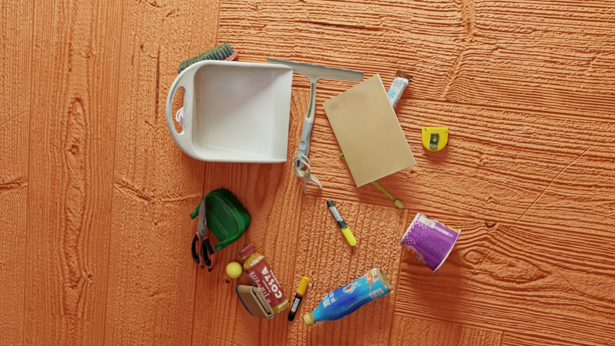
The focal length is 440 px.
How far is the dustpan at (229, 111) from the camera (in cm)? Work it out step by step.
Opposite edges: (165, 111), (289, 111)
Real size ≈ 26.0 cm
Size in the image = 289 − 165 = 124 px
Depth = focal length × real size ÷ size in the image = 440 × 26.0 ÷ 124 = 92.3 cm
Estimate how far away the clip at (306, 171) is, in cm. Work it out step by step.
Opposite edges: (303, 154), (320, 189)
Real size ≈ 8.9 cm
Size in the image = √((320 − 303)² + (189 − 154)²) = 39 px
Depth = focal length × real size ÷ size in the image = 440 × 8.9 ÷ 39 = 100.4 cm
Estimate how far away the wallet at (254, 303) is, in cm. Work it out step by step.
Opposite edges: (236, 285), (273, 316)
Real size ≈ 11.5 cm
Size in the image = √((273 − 236)² + (316 − 285)²) = 48 px
Depth = focal length × real size ÷ size in the image = 440 × 11.5 ÷ 48 = 105.4 cm
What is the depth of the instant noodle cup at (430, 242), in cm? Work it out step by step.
Opposite edges: (460, 230), (433, 271)
Real size ≈ 10.9 cm
Size in the image = √((460 − 433)² + (271 − 230)²) = 49 px
Depth = focal length × real size ÷ size in the image = 440 × 10.9 ÷ 49 = 97.9 cm
